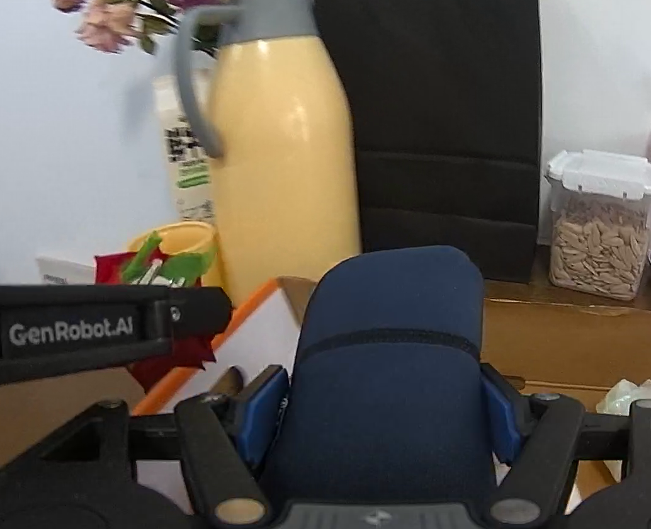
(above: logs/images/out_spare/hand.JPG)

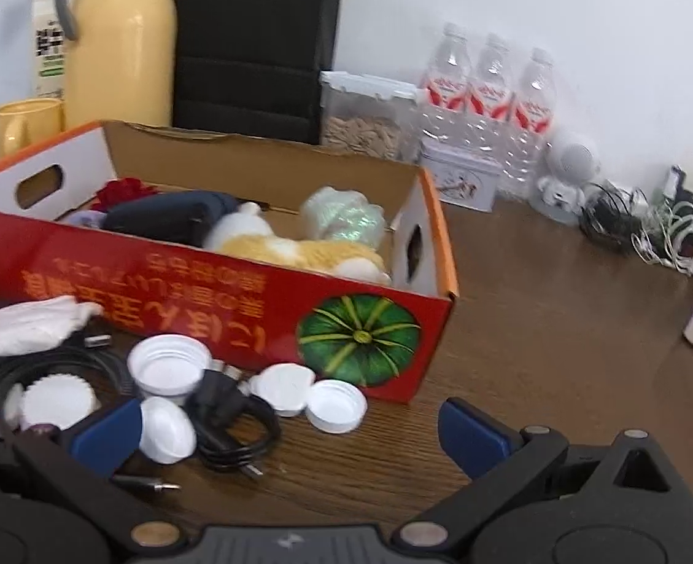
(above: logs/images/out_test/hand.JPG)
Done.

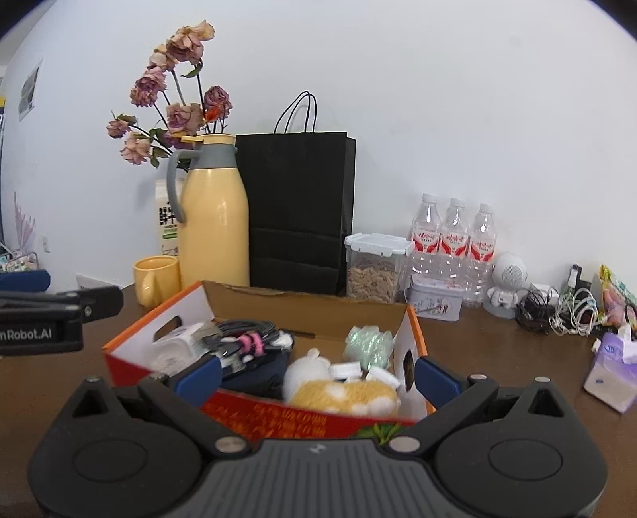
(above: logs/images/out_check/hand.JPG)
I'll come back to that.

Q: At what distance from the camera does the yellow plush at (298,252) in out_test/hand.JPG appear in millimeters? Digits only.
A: 243
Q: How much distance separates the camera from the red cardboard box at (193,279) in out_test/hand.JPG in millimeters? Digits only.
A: 210
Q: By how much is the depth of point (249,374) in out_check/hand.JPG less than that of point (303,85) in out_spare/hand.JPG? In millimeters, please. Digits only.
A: 94
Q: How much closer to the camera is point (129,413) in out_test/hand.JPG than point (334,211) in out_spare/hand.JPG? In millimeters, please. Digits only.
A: 305
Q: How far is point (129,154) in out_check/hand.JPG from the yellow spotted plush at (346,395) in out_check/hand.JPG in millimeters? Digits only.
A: 615
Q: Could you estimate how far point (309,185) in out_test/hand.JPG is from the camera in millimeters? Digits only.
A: 416
